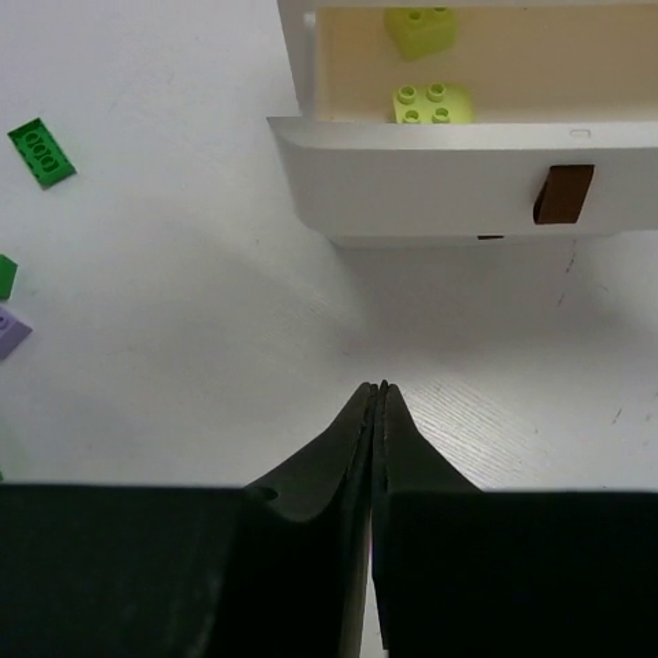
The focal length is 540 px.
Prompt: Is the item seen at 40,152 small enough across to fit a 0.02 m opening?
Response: No.

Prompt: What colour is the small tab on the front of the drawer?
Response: Brown

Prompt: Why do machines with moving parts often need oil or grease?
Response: Lubrication reduces friction and wear between the parts that rub together.

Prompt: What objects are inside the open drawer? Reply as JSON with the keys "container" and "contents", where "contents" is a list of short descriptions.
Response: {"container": "open drawer", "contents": ["yellow-green toy brick", "yellow-green toy brick"]}

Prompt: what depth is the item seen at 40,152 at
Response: 0.479 m.

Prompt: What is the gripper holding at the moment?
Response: Nothing

